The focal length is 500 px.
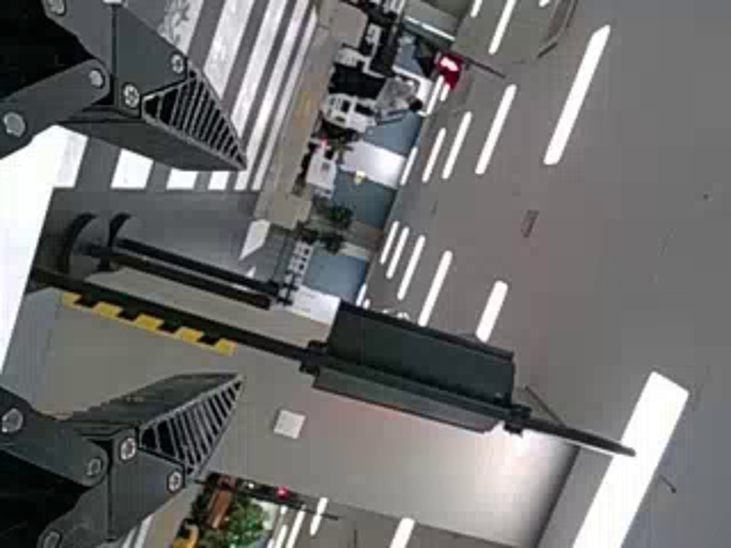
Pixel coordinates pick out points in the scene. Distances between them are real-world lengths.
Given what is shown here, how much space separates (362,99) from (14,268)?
8.420 meters

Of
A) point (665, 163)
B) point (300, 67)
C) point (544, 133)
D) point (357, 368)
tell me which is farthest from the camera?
point (300, 67)

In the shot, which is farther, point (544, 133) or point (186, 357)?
point (544, 133)

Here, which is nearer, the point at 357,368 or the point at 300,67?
the point at 357,368

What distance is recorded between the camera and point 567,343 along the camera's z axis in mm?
3001

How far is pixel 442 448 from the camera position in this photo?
2.504 metres

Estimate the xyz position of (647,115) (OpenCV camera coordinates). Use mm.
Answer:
(1773, -1001, 2934)

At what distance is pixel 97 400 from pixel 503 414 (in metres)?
1.841

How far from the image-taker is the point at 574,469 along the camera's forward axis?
2529 mm

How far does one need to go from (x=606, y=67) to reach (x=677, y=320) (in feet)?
8.012

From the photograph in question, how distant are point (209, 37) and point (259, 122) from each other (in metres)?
1.978

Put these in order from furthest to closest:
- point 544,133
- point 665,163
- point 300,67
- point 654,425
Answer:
1. point 300,67
2. point 544,133
3. point 665,163
4. point 654,425

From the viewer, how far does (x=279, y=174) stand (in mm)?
6571

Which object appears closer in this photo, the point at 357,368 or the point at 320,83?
the point at 357,368

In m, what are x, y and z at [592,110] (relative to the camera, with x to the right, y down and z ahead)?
(1.770, -1.275, 3.680)

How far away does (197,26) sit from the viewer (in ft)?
8.642

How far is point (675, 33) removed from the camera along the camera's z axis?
290.8 centimetres

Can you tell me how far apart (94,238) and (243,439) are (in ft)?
3.778

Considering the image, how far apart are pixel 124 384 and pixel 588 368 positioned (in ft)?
7.832

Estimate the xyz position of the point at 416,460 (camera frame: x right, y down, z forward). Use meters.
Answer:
(0.266, 0.949, 2.503)

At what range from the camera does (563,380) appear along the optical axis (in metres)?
2.928

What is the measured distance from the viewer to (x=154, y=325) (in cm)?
233.4

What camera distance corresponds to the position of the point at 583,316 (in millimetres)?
2929
